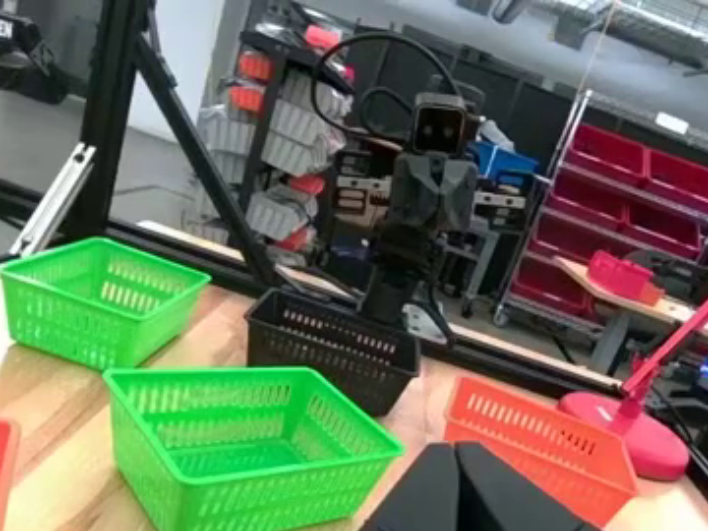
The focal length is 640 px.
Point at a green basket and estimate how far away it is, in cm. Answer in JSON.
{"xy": [252, 453], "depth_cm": 43.4}
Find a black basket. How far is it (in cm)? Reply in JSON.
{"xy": [295, 337], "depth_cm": 52.3}
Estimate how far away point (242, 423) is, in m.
0.431
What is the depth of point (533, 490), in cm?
8.4
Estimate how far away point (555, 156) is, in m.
4.154
